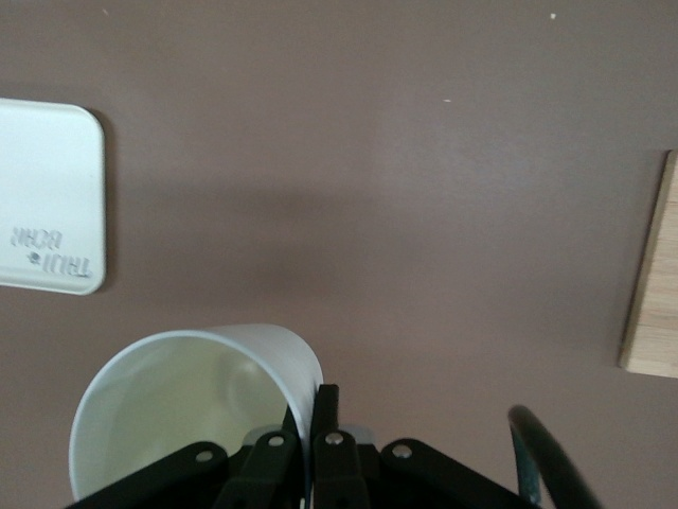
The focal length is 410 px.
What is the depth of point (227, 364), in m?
0.197
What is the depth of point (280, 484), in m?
0.094
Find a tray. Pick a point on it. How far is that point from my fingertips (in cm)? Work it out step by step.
Where the fingertips would meet: pixel (314, 405), depth ≈ 16.4 cm
Tray: pixel (48, 203), depth ≈ 48.7 cm
Forward = object depth - fingertip depth = 48.7 - 16.4 = 32.3 cm
Right of the fingertips ≈ -34.1 cm
Down from the fingertips ≈ -12.3 cm
Distance = sqrt(forward^2 + right^2 + down^2) = sqrt(32.3^2 + (-34.1)^2 + (-12.3)^2) = 48.6 cm
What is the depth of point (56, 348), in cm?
52.3
